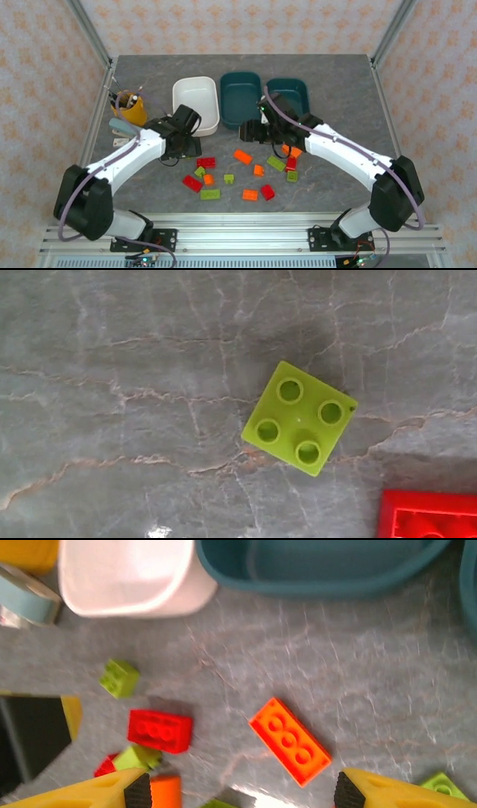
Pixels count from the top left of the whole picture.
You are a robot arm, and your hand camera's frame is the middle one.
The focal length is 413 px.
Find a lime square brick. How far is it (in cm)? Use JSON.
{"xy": [299, 417], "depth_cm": 14.5}
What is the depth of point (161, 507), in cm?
17.1
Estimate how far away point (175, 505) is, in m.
0.171
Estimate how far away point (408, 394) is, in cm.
16.4
